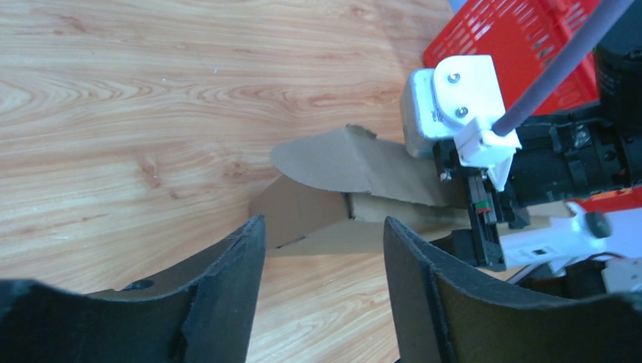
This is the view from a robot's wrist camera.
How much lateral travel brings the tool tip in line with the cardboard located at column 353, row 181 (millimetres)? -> Right by 18 mm
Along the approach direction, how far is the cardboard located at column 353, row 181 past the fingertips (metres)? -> About 0.056 m
